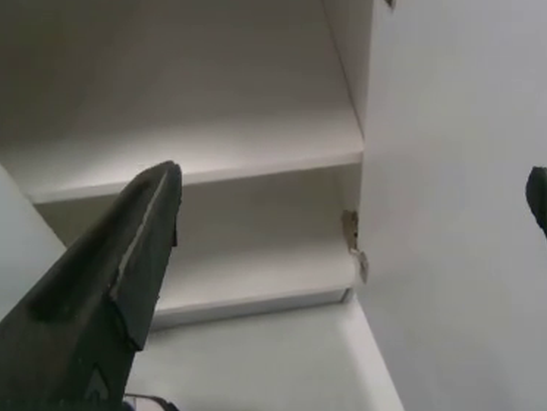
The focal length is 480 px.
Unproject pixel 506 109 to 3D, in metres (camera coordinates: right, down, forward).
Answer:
(0.130, -0.054, 0.254)

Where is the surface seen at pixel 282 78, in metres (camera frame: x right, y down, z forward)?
(0.012, -0.166, 0.619)

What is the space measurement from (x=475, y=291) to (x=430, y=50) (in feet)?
0.59

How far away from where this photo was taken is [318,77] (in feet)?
2.02

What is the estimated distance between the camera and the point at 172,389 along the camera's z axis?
80.3 centimetres

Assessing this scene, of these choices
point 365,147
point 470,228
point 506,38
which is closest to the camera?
point 506,38

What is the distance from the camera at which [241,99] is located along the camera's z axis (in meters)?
0.60

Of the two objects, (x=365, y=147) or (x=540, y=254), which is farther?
(x=365, y=147)

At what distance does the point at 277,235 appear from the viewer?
2.602 ft

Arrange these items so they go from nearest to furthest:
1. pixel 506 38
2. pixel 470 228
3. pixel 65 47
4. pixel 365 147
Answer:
pixel 506 38 → pixel 470 228 → pixel 365 147 → pixel 65 47

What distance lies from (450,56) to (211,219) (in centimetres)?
58.2

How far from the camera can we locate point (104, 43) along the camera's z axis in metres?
0.69

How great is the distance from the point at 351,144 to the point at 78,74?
1.241 feet

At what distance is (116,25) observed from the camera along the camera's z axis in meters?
0.71

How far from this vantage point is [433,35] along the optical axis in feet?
1.03

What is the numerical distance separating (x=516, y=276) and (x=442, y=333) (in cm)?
16.7

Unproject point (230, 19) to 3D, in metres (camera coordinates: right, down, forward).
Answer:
(-0.062, -0.273, 0.701)

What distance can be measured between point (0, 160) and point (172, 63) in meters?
0.24

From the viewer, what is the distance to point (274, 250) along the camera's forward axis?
778mm

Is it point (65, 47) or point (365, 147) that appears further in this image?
point (65, 47)

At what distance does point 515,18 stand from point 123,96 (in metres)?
0.51

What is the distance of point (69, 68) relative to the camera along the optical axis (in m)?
0.66

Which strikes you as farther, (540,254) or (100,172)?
(100,172)
